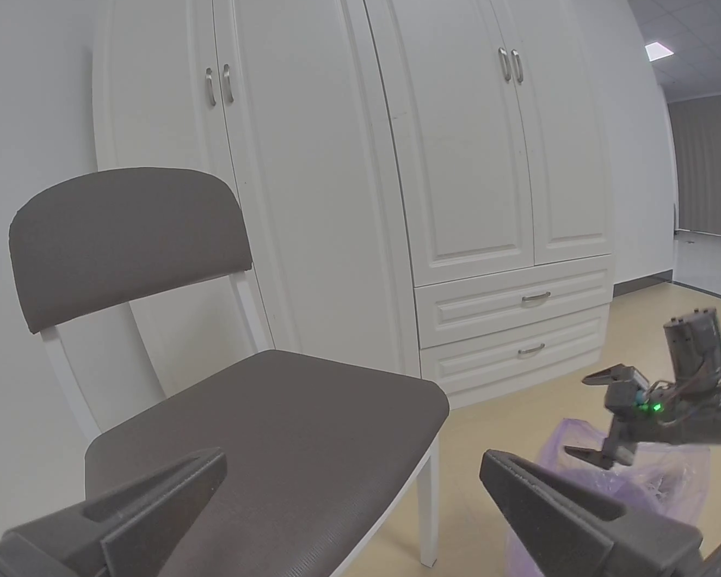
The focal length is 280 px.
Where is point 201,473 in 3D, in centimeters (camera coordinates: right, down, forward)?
(-5.0, 5.7, 6.9)

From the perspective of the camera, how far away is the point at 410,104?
0.65 meters

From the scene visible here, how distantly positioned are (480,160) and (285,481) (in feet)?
2.69

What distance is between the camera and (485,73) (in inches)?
25.78

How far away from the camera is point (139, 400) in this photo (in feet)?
2.66

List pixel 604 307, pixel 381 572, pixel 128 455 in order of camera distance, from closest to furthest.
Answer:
pixel 128 455, pixel 381 572, pixel 604 307

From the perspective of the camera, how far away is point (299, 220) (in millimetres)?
683

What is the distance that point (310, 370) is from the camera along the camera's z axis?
0.41 metres

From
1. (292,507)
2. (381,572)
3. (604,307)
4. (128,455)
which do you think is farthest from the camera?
(604,307)

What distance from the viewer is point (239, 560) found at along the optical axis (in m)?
0.13

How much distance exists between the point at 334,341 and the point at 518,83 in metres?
0.93

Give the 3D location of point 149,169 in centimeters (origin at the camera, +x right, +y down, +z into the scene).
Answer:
(-34.2, -20.5, 37.7)

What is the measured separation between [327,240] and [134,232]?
1.435 ft

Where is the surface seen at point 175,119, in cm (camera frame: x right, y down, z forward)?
(-46.3, -44.3, 58.1)

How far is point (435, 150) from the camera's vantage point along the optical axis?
68.8 centimetres

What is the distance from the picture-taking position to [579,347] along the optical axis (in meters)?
0.89

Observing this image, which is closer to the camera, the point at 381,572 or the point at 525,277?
the point at 381,572

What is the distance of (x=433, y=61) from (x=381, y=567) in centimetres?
119.7

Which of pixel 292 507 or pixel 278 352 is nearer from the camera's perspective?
pixel 292 507

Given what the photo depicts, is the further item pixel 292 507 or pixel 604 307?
pixel 604 307

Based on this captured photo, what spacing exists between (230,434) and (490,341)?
779 mm

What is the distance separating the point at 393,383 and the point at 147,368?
105.1 centimetres

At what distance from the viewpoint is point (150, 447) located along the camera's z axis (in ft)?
0.82
